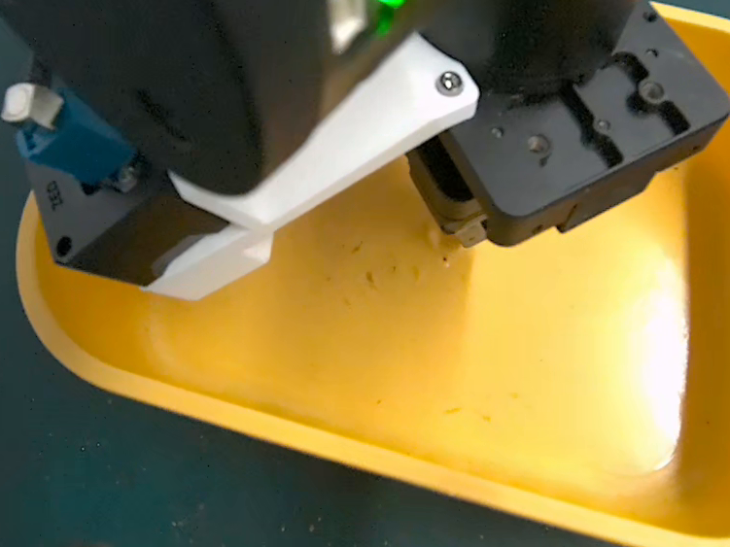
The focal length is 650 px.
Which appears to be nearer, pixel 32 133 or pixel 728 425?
pixel 32 133

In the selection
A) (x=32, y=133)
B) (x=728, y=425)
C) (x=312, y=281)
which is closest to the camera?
(x=32, y=133)

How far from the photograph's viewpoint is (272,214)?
143mm

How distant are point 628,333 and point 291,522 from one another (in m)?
0.133

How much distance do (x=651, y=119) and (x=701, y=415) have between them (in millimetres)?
121

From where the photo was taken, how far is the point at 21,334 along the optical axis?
25.6 cm

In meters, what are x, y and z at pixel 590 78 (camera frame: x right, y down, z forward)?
(0.053, -0.043, 0.147)

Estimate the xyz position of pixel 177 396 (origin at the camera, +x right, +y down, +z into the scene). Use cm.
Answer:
(-4.7, 2.9, 17.6)

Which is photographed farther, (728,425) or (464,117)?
(728,425)

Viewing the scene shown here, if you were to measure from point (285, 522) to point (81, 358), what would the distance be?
0.086m

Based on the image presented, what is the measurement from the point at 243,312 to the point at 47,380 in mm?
72

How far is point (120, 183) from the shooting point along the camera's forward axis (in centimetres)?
13.4

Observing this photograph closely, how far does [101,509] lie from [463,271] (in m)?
0.145

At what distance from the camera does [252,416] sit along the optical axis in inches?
6.77

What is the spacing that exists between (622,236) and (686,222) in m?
0.027

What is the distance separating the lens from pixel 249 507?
8.99 inches

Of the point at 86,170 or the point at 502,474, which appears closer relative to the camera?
the point at 86,170

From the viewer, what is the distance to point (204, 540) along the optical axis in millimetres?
226

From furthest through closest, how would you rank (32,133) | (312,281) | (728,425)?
1. (312,281)
2. (728,425)
3. (32,133)

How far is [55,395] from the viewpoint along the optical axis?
247 mm

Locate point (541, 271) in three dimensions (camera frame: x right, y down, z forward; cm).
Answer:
(6.8, -0.2, 24.6)

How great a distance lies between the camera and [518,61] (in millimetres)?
136

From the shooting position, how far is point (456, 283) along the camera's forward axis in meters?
0.247
